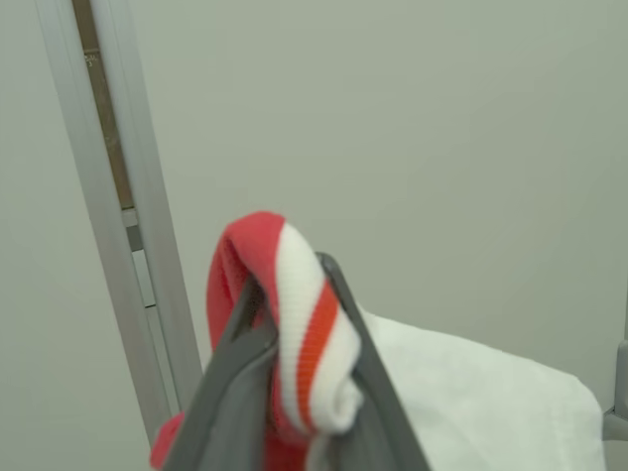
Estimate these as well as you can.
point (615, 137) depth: 39 inches
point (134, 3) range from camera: 19 inches
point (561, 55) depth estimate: 34 inches
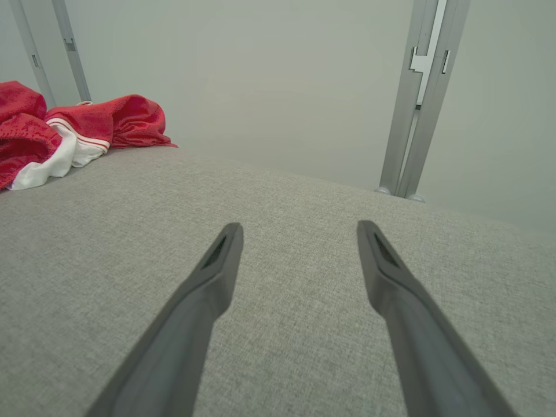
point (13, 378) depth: 5 inches
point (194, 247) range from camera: 8 inches
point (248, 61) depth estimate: 24 inches
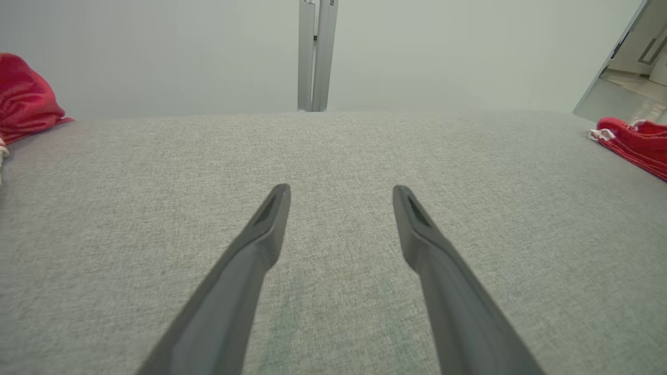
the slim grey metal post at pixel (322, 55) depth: 22 inches
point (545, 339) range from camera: 5 inches
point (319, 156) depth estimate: 9 inches
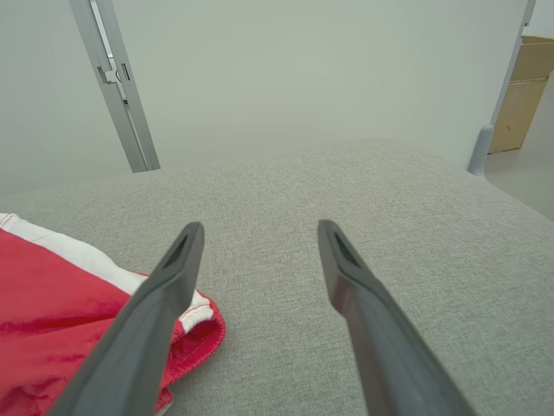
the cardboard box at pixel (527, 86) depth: 44 inches
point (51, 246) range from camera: 10 inches
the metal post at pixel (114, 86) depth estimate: 24 inches
